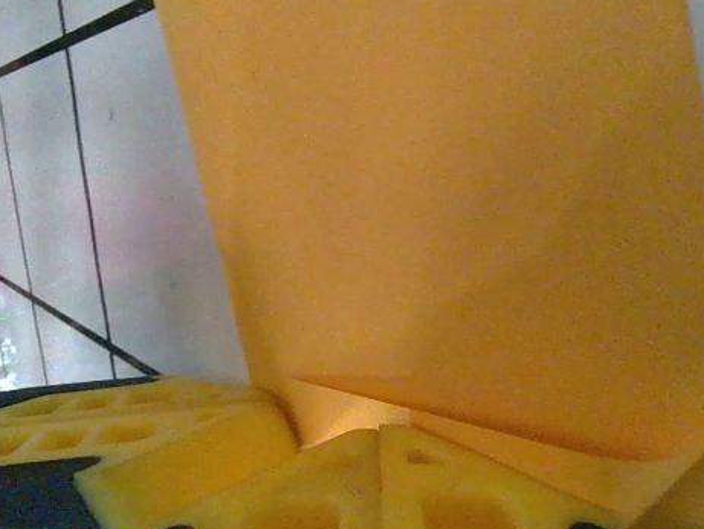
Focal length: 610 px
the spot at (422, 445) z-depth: 0.083 m
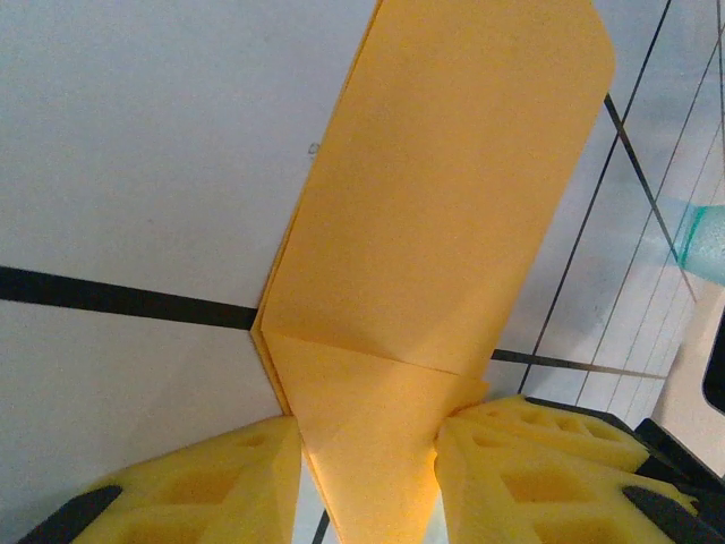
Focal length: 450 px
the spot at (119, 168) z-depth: 0.057 m
